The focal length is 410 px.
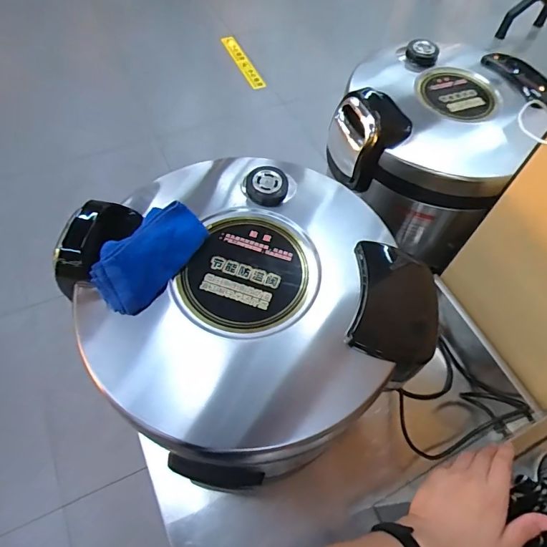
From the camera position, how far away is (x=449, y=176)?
2.330ft

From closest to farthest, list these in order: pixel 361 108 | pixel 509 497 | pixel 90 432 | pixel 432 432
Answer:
pixel 509 497 → pixel 361 108 → pixel 432 432 → pixel 90 432

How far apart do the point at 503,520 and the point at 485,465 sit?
59 mm

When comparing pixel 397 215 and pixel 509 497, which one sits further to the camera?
pixel 397 215

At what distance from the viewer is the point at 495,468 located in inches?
18.87

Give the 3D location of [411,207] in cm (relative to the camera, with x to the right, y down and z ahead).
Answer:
(27.8, -13.4, 83.0)

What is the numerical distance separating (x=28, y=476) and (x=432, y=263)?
1376 millimetres

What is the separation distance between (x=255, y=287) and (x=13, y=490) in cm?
130.9

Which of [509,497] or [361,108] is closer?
[509,497]

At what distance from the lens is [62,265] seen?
0.50 m

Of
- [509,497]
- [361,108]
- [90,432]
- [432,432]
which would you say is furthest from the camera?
[90,432]

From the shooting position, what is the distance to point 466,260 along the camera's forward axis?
2.481ft

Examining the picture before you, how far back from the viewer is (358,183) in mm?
767

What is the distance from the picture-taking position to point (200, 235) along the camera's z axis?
543 millimetres

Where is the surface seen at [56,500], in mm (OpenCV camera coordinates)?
(-688, 717, 1300)

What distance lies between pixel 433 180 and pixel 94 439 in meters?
1.30

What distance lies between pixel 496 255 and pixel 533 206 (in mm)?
124

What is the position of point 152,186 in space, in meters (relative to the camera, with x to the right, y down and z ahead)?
(-0.280, -0.202, 0.953)

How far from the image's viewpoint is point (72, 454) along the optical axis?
134.8 centimetres

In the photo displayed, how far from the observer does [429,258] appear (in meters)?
0.88

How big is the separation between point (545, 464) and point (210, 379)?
1.956 ft

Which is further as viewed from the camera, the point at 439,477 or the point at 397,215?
the point at 397,215

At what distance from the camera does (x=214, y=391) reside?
878 mm
